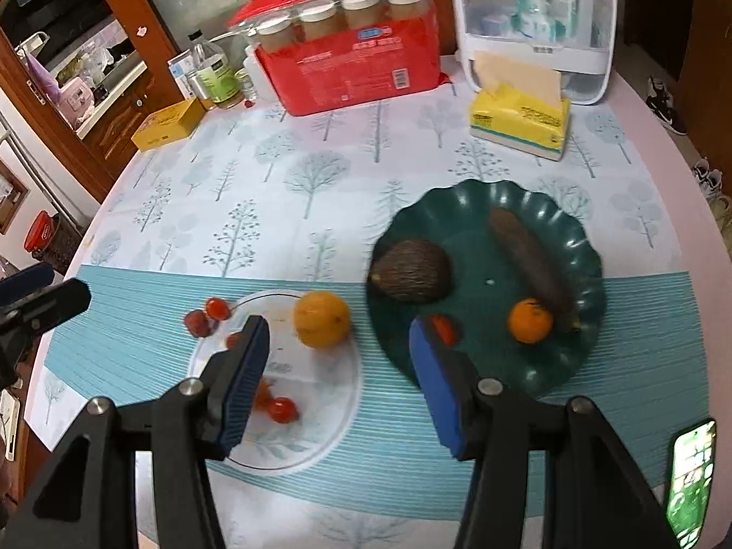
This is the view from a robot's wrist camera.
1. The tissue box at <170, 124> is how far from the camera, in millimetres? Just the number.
632
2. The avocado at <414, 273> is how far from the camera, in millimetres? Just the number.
270
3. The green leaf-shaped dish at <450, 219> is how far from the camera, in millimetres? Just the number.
343
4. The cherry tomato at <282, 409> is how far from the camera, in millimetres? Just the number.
264
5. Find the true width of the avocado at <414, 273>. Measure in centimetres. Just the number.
7.3
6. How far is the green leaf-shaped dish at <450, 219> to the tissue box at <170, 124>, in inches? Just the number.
24.2
